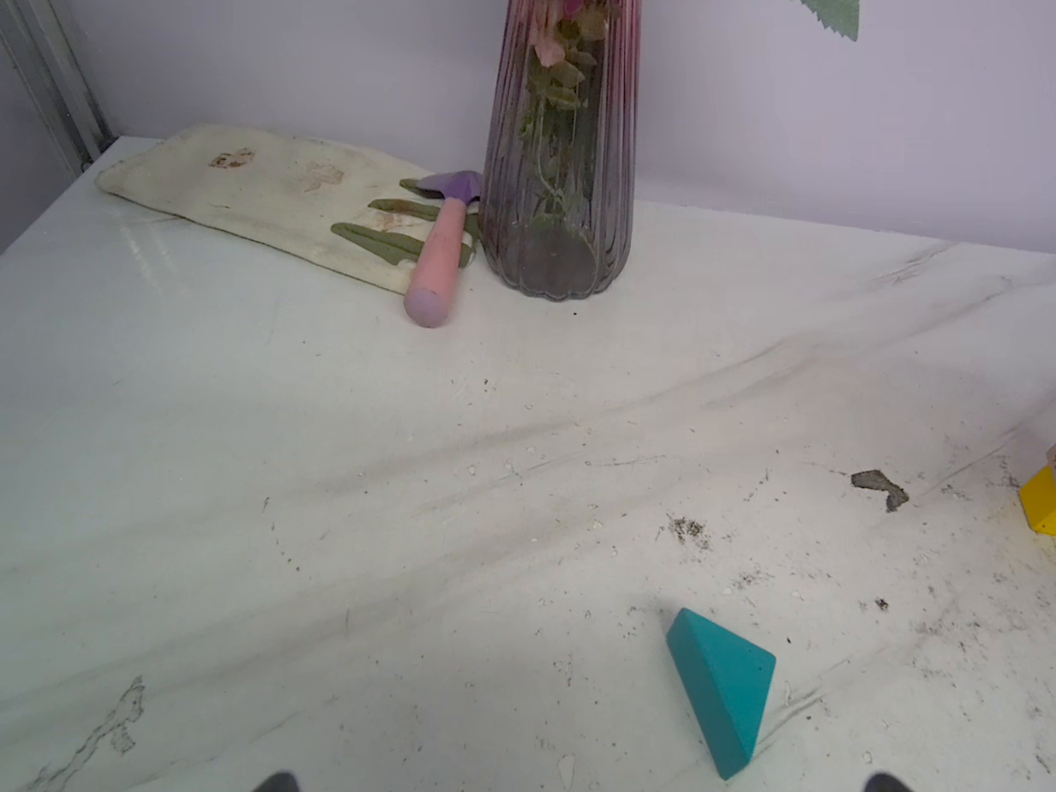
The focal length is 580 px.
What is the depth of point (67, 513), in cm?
25.8
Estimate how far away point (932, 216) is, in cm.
51.9
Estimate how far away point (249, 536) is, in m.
0.26
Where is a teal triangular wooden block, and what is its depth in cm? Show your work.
Position in the image: (723, 686)
Opposite edges: (689, 700), (775, 667)
Size in pixels = √((775 - 689)² + (700 - 667)²) = 92 px
Real size ≈ 3.7 cm
Distance from the camera = focal length · real size / size in pixels = 580 · 3.7 / 92 = 23.3 cm
